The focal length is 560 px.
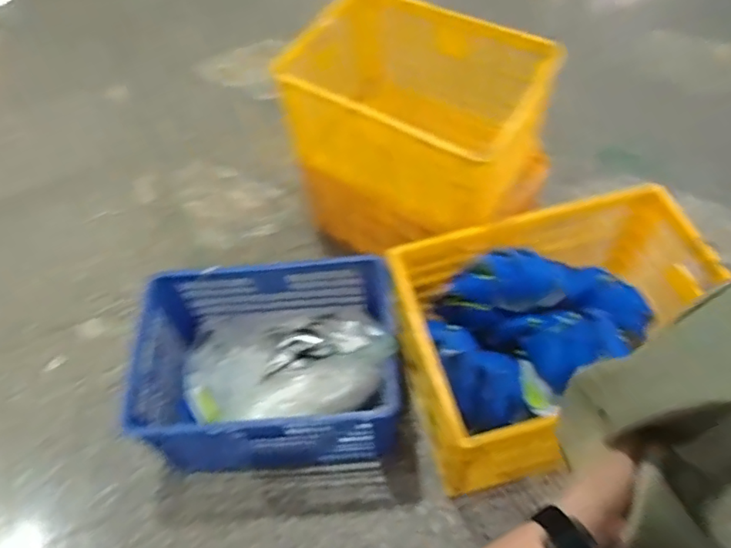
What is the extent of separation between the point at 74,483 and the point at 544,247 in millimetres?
1502

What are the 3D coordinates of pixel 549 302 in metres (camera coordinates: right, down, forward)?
(0.430, 0.065, 1.312)

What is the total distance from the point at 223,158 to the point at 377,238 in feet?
2.422

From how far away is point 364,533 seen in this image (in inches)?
52.64

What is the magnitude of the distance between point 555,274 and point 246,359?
87.2 cm

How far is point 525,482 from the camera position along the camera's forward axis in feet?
4.319

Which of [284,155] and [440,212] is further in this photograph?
[284,155]

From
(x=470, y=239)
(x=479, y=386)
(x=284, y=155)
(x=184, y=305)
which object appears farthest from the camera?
(x=284, y=155)

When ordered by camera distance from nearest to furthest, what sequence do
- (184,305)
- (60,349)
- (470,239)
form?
1. (470,239)
2. (184,305)
3. (60,349)

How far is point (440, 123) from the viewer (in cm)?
174.3

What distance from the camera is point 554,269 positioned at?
1.330 meters

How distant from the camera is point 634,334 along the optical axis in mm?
1286

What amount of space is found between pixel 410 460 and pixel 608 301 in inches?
23.85

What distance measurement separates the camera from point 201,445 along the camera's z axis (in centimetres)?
134.6

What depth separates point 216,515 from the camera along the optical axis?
1372 mm

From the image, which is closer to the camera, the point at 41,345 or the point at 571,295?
the point at 571,295

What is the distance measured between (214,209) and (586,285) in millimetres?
1304

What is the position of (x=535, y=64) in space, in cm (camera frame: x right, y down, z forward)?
(43.1, -53.2, 142.2)

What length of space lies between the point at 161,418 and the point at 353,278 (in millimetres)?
577

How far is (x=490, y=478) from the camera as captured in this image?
4.326 feet

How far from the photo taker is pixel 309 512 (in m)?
1.360

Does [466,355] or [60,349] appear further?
[60,349]

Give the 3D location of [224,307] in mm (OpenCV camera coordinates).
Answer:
(-391, 92, 1540)
